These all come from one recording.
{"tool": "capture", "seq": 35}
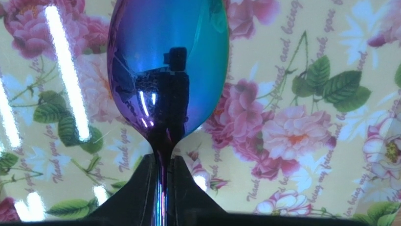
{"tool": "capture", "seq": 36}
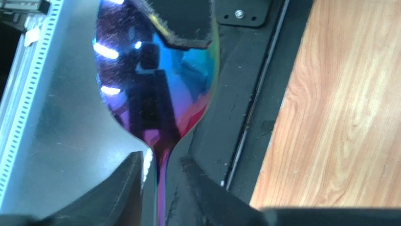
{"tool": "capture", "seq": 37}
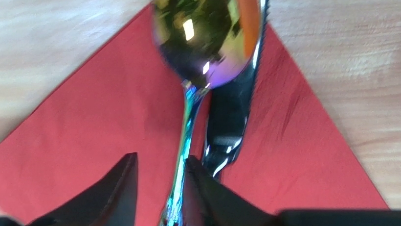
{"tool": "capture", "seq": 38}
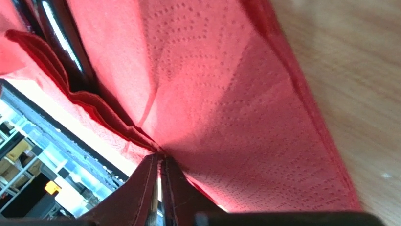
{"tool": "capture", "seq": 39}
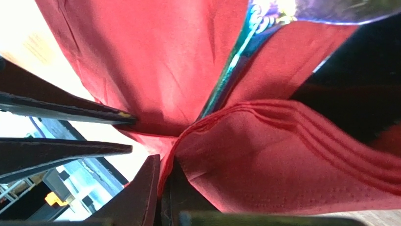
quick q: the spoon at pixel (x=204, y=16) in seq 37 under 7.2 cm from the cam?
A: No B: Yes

A

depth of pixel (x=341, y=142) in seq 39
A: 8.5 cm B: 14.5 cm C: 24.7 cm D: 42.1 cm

A

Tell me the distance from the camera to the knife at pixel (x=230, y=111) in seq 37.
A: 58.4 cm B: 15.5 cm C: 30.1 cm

B

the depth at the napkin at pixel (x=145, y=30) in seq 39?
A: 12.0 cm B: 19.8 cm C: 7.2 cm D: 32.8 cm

A

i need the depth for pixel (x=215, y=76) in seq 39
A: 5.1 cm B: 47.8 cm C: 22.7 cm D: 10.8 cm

D

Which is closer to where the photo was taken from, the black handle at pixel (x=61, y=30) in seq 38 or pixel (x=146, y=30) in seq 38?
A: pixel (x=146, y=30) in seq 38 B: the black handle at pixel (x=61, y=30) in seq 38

A

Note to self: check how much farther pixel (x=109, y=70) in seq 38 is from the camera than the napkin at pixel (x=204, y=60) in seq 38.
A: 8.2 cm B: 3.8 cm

B

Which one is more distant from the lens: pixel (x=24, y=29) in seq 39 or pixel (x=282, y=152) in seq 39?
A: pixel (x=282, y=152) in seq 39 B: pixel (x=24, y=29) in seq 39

B

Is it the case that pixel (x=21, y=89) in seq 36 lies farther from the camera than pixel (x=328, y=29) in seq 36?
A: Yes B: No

A

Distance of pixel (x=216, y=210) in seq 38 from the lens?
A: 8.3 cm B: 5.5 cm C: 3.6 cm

A

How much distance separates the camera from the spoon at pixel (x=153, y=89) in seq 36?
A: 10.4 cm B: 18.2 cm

A

